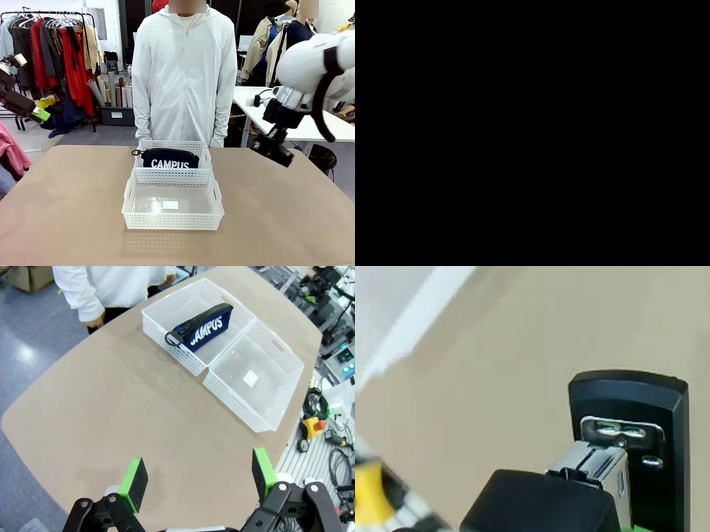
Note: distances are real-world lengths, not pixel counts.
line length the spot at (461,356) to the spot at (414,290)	6.4 centimetres
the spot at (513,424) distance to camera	36.5 centimetres
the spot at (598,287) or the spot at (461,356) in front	The spot at (598,287)
